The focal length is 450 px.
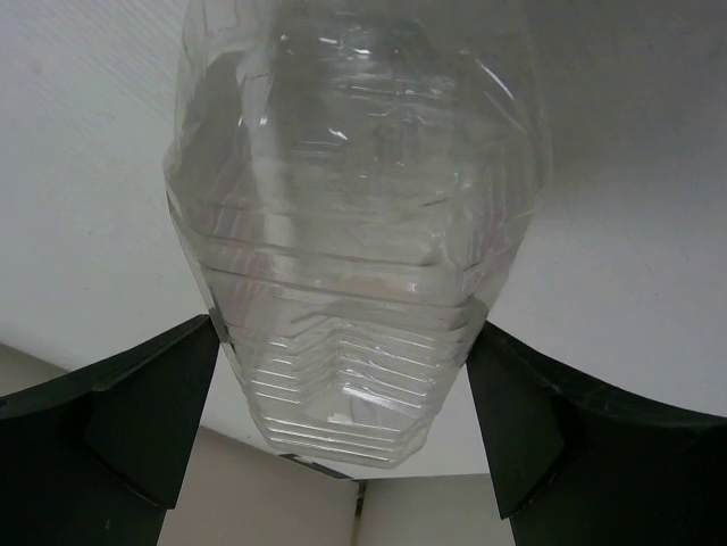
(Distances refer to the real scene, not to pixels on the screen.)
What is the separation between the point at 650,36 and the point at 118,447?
0.532 feet

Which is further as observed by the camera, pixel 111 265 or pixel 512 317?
pixel 111 265

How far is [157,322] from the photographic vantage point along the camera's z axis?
31.1 cm

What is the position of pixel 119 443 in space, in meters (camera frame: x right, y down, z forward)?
(-0.049, 0.034, 0.092)

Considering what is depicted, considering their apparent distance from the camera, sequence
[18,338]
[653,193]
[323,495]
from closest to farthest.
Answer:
[653,193], [18,338], [323,495]

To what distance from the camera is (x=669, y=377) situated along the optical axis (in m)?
0.254

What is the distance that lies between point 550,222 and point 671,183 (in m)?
0.041

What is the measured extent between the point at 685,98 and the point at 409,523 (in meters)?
0.613

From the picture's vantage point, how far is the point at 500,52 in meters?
0.122

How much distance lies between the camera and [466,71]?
0.125 m

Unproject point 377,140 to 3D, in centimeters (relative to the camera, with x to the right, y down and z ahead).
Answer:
(0.7, -4.1, 13.3)

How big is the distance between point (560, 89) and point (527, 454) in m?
0.103

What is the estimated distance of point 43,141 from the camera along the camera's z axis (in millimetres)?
186

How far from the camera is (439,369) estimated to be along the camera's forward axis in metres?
0.151

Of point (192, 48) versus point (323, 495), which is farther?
point (323, 495)

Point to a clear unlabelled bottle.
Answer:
(353,228)

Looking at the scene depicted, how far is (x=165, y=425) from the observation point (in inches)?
4.40

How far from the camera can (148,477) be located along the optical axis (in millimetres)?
103
